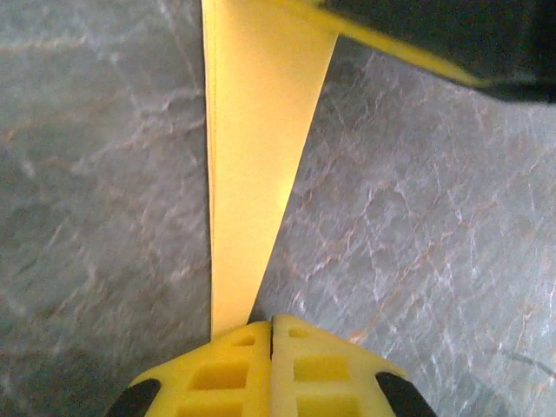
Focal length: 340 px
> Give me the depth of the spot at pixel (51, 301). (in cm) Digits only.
6.4
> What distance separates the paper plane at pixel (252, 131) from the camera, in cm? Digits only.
8.8
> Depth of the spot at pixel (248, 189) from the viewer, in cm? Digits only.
8.9
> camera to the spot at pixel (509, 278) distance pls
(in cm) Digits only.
19.1
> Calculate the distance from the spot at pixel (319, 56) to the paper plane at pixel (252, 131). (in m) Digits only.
0.033
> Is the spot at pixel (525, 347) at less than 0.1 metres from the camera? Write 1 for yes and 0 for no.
0
